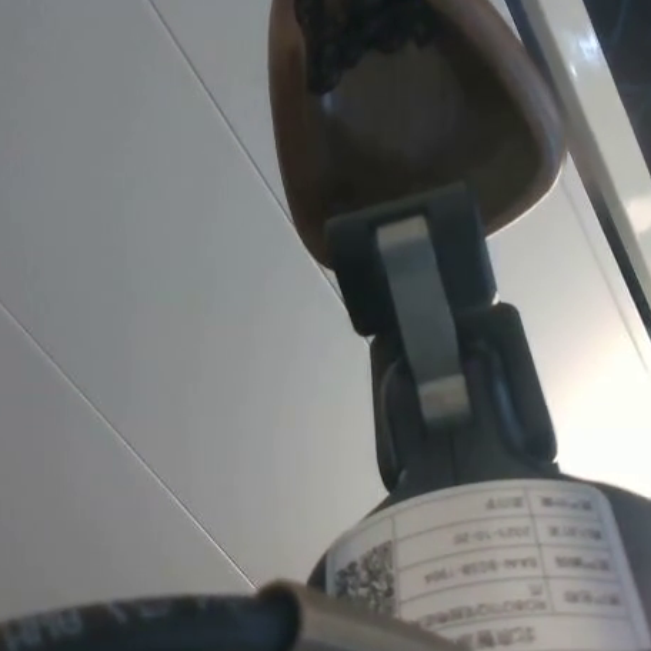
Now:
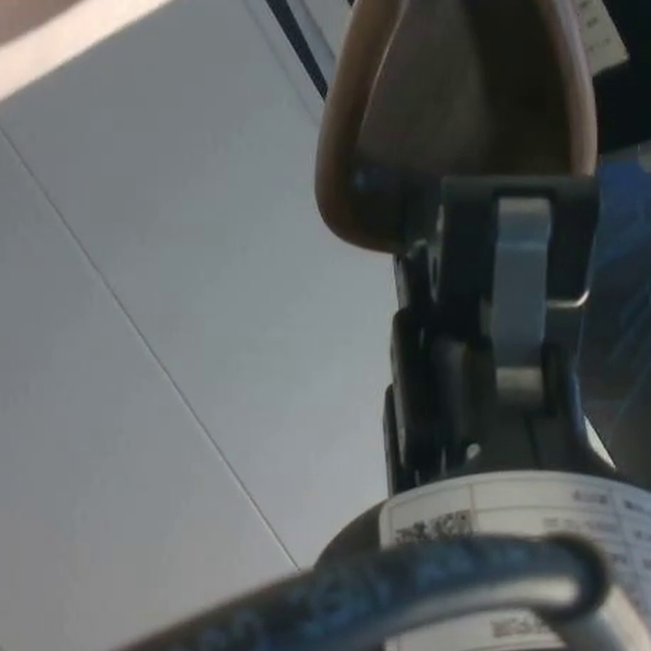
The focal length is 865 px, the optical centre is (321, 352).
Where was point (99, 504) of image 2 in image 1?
[99, 179]
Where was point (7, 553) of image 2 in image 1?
[7, 226]
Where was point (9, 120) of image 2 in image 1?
out of view
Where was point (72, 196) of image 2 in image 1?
out of view
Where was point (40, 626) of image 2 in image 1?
[49, 299]
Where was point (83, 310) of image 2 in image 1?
out of view
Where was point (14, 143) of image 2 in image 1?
out of view
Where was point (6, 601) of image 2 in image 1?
[11, 274]
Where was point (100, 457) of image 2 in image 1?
[97, 127]
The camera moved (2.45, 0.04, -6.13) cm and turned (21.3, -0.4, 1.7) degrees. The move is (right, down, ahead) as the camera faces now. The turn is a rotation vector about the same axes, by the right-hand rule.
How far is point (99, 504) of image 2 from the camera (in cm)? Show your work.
In image 1: (99, 179)
Lens distortion: small
With the camera's turn undone = (99, 179) rotated by (-21.3, 0.4, -1.7) degrees = (106, 511)
Disparity in x = 106 - 99 = 7 px, too small to triangulate
Estimated depth ≈ 111.3 cm
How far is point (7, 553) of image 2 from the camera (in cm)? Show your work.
In image 1: (7, 226)
Lens distortion: small
With the camera's turn undone = (7, 226) rotated by (-21.3, 0.4, -1.7) degrees = (10, 561)
Disparity in y = 561 - 553 = 8 px, too small to triangulate
Estimated depth ≈ 108.9 cm
